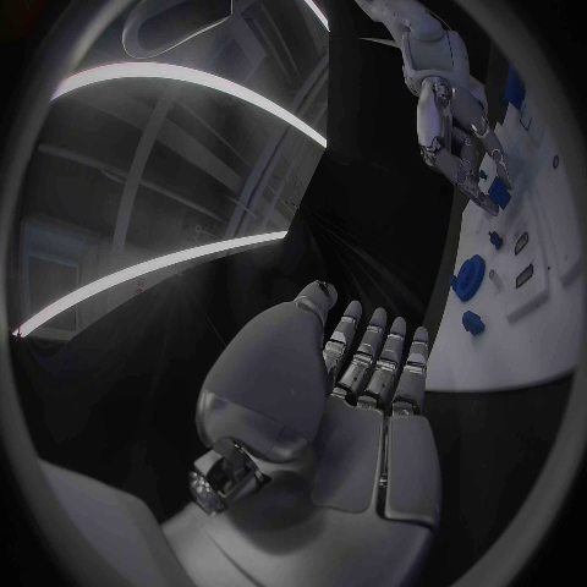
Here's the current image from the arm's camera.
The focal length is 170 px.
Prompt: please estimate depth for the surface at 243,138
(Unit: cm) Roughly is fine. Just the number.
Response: 183

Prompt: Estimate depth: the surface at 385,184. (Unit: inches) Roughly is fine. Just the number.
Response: 41

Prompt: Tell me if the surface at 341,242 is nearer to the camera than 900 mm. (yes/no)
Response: no

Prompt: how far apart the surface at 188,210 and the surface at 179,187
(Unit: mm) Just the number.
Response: 308

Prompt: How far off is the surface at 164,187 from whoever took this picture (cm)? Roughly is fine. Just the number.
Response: 136

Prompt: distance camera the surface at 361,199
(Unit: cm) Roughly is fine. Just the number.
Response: 117

